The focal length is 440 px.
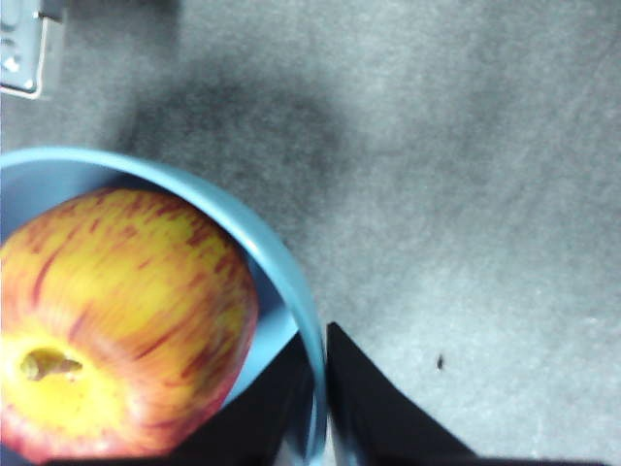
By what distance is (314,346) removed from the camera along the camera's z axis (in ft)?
0.321

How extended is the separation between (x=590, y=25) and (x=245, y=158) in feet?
0.351

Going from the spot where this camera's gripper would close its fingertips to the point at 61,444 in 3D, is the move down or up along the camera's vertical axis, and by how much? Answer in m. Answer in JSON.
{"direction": "down", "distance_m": 0.022}

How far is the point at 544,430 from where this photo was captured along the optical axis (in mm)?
151

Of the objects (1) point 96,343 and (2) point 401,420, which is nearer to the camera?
(2) point 401,420

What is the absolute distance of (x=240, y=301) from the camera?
0.122 metres

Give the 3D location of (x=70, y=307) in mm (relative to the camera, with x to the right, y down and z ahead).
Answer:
(-53, 16, 95)

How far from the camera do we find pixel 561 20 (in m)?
0.119

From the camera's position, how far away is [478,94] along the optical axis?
0.128 meters

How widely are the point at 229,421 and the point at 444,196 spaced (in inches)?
3.71

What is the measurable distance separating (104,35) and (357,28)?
0.085 meters

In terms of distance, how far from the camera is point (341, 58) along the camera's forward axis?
0.133 meters

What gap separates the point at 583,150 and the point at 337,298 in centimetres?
8.8

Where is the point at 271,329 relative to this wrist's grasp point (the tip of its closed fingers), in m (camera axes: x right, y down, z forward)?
(-0.017, 0.003, 0.023)

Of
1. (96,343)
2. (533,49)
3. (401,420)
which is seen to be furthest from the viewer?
(533,49)

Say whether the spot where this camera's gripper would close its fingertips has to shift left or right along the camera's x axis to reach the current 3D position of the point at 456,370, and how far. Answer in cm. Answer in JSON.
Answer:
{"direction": "right", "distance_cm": 4.7}

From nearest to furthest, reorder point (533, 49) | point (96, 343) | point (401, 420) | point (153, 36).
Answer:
point (401, 420) < point (96, 343) < point (533, 49) < point (153, 36)

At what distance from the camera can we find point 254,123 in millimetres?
144

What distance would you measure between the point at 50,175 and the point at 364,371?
93 mm

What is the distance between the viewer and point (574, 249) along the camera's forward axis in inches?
5.27

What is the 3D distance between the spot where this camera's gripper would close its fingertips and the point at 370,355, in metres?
0.041

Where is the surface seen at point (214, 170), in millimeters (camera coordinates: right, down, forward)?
(-36, -21, 151)

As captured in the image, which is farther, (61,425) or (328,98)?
(328,98)

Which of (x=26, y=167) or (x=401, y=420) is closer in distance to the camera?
(x=401, y=420)

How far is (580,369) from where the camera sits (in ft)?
0.470

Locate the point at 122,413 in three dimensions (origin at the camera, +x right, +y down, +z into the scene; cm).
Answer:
(-4.4, 4.1, 9.9)

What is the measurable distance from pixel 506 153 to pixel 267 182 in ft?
0.248
